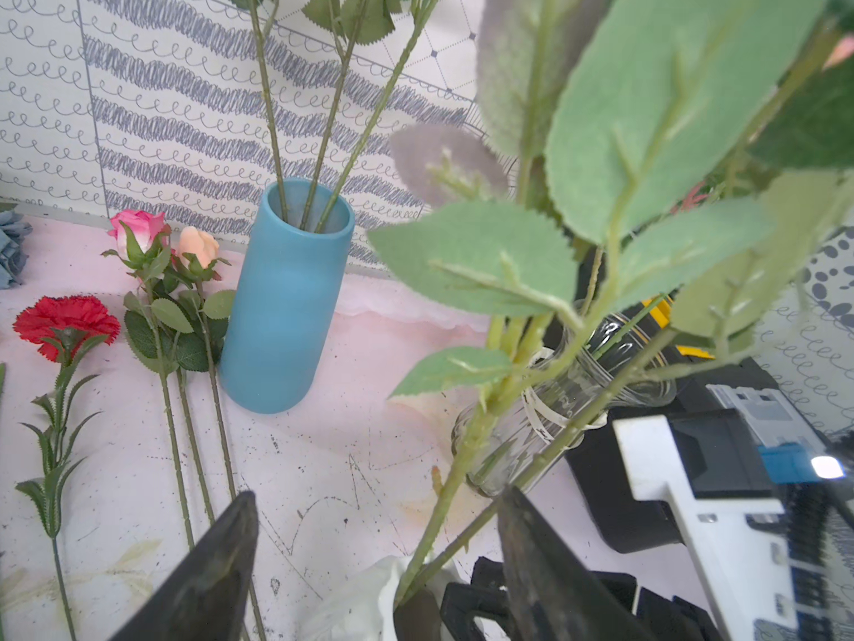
Prompt: After applying np.flipud to the image, which would appear lower, the white vase @ column 354, row 614 or the leaf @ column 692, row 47?
Options: the white vase | the leaf
Response: the leaf

Prompt: Rotating the picture 90 degrees counterclockwise, which would sit farther left, the white vase @ column 354, row 614 or the leaf?
Options: the white vase | the leaf
Response: the leaf

Prompt: To put the leaf dead centre, is aiming the camera a bit more to the left the correct fix?
Options: yes | no
Response: no

Prompt: Which way, leftward or rightward in the camera's view, must the white vase @ column 354, row 614 be slid to knock into the leaf?
Options: leftward | rightward
Response: rightward

Prompt: Which gripper side, left or right, should face the blue vase @ column 294, row 261 for a sideways push, as the camera sees it?
Options: left | right
Response: left

